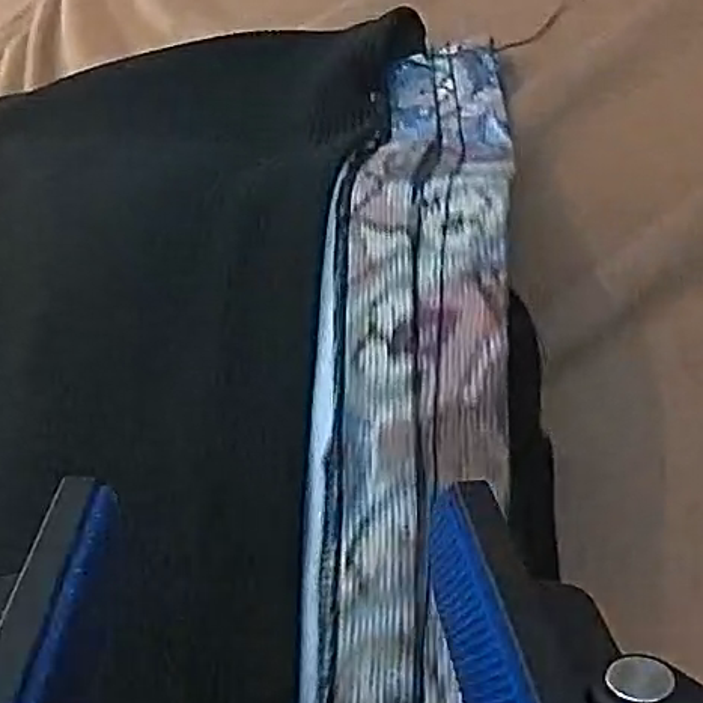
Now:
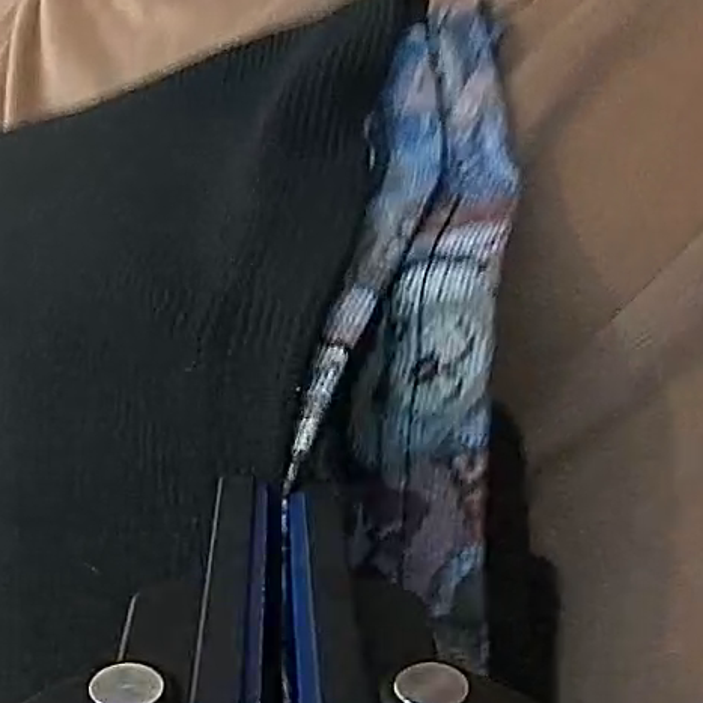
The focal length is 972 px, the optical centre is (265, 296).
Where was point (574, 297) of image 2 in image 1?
[560, 256]
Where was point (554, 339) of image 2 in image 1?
[543, 286]
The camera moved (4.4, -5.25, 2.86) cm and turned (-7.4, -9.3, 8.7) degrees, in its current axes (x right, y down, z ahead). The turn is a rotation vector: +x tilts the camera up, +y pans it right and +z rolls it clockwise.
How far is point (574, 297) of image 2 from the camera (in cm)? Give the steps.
In image 1: (560, 256)
Lens distortion: too large to triangulate
Depth by eye ~ 18.6 cm
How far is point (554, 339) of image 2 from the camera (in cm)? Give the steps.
In image 1: (543, 286)
Lens distortion: too large to triangulate
Depth by eye ~ 18.5 cm
